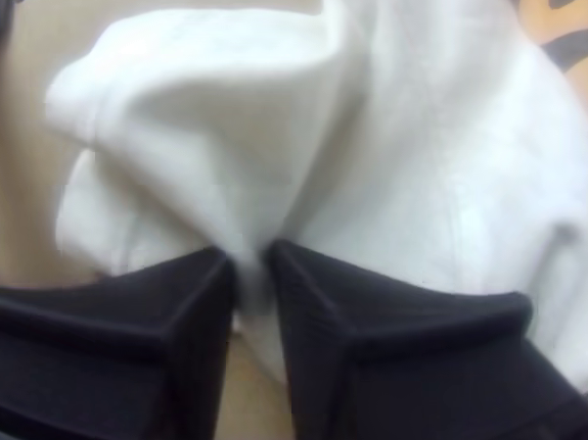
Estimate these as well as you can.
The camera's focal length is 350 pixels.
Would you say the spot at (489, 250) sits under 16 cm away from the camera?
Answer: Yes
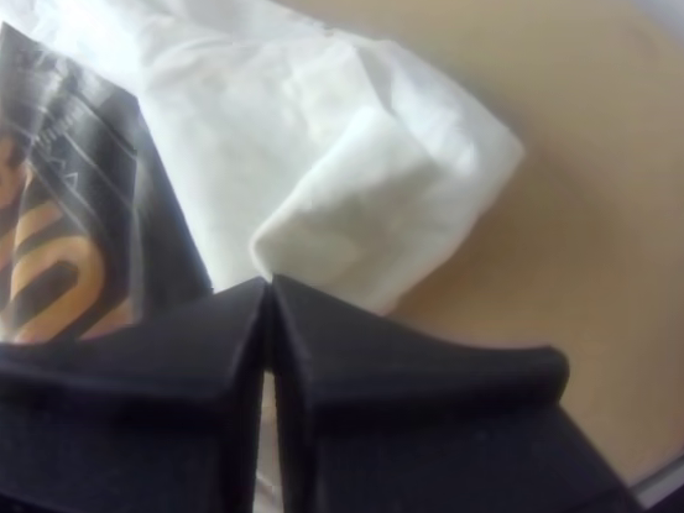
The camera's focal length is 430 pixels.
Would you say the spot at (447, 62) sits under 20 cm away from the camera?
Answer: No
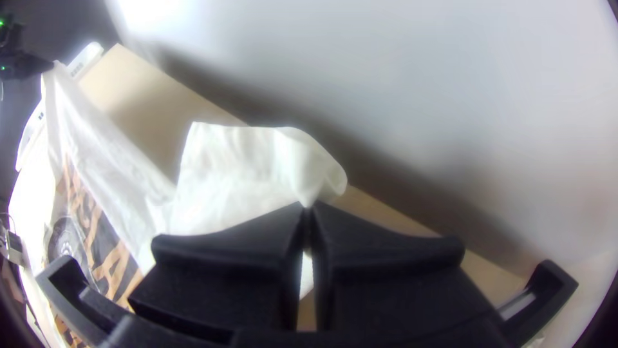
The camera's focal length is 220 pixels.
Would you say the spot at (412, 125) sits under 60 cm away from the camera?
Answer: Yes
